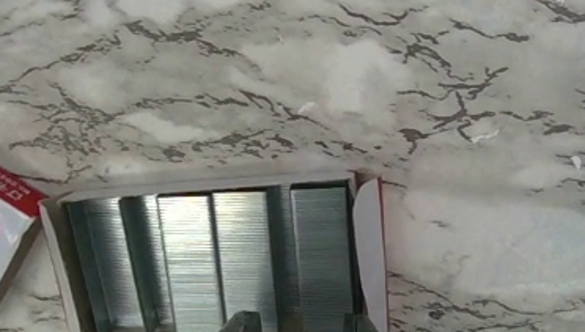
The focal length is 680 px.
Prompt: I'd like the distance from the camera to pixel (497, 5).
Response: 14cm.

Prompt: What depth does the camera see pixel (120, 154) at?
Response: 16cm.

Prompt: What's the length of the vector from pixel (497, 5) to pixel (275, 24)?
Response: 5cm.

